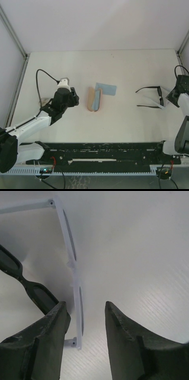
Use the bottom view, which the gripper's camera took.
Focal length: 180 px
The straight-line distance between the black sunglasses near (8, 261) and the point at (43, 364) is 14 cm.
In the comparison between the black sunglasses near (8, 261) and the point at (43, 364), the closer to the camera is the point at (43, 364).
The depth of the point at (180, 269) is 20 cm.
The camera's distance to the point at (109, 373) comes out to 25 cm.
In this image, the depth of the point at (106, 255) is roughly 20 cm.
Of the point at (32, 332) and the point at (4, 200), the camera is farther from the point at (4, 200).
